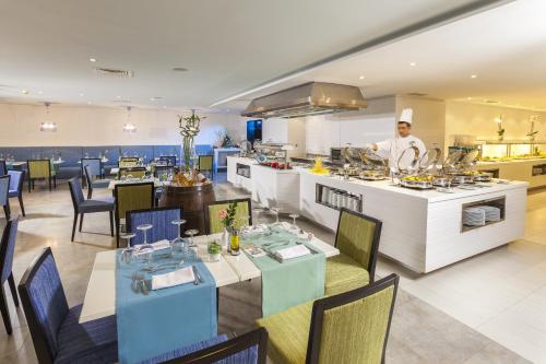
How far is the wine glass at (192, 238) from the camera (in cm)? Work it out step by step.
Opposite edges: (191, 229), (191, 247)
Physical size: about 13.1 cm
Size in the image = 247 - 229 = 18 px
Focal length: about 300 px
Distance = focal length * physical size / size in the image = 300 * 13.1 / 18 = 218.3 cm
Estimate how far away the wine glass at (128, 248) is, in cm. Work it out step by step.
Opposite edges: (127, 232), (127, 262)
Physical size: about 19.5 cm
Size in the image = 262 - 232 = 30 px
Distance = focal length * physical size / size in the image = 300 * 19.5 / 30 = 195.0 cm
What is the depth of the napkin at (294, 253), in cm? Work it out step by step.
Opposite edges: (274, 256), (308, 248)
Physical size: about 24.0 cm
Size in the image = sqrt((308 - 274)^2 + (256 - 248)^2) = 35 px
Distance = focal length * physical size / size in the image = 300 * 24.0 / 35 = 205.7 cm
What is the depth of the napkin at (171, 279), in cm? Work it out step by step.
Opposite edges: (151, 283), (194, 273)
Physical size: about 25.0 cm
Size in the image = sqrt((194 - 151)^2 + (283 - 273)^2) = 44 px
Distance = focal length * physical size / size in the image = 300 * 25.0 / 44 = 170.5 cm
